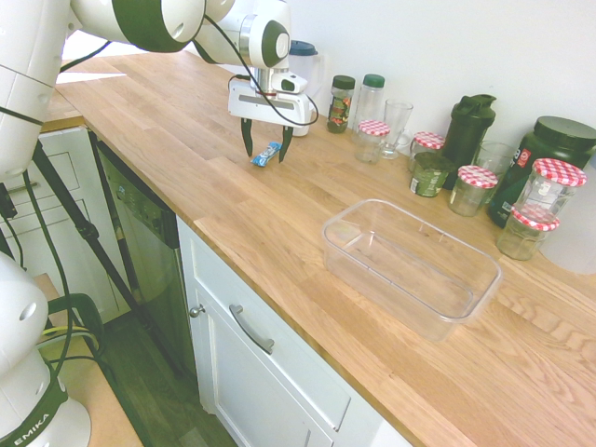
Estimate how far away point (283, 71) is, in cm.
80.0
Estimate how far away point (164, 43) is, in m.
0.349
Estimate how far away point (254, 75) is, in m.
0.801
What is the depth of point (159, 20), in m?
0.326
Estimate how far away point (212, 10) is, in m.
0.495
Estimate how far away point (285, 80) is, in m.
0.790
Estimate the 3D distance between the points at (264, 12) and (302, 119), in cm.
22.7
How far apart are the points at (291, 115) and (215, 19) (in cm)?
33.2
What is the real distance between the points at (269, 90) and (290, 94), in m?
0.050
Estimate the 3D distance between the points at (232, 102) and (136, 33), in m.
0.551
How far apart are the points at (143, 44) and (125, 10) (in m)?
0.037
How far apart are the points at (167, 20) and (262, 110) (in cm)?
53.3
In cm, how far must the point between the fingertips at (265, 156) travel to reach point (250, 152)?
4.2
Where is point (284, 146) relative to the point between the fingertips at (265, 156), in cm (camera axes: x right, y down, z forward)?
4.9, -1.7, -4.4
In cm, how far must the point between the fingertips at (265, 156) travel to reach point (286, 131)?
9.6
